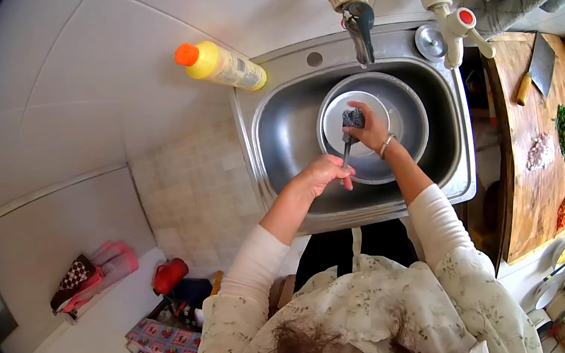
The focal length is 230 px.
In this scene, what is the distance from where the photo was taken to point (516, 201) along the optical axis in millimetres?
379

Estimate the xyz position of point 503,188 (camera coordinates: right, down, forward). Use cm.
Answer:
(60.3, 3.3, 42.1)

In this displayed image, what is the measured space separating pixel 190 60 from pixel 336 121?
0.359m

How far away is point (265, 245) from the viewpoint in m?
0.368

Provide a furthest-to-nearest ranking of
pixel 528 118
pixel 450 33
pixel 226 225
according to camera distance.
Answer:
pixel 226 225
pixel 528 118
pixel 450 33

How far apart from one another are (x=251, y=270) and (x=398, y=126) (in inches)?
18.22

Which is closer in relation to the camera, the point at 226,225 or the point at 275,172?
the point at 275,172

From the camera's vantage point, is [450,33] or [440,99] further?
[440,99]

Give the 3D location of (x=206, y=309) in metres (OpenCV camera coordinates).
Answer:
(-0.116, 0.191, 0.286)

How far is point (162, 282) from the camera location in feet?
4.420

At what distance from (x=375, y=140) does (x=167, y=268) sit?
1.602 metres

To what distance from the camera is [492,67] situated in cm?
33.5

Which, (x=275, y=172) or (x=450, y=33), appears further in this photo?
(x=275, y=172)

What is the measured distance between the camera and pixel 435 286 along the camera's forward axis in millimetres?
210

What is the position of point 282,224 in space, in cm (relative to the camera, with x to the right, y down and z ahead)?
(-0.2, 8.0, 38.5)

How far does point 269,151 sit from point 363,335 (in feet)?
1.457

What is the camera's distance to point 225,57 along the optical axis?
0.287 m

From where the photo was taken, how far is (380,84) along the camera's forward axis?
0.470m

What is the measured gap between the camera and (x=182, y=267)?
5.263ft

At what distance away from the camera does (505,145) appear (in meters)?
0.383

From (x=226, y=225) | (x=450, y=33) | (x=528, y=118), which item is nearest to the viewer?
(x=450, y=33)

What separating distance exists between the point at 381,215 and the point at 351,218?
0.214 feet

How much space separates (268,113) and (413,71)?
0.336 metres
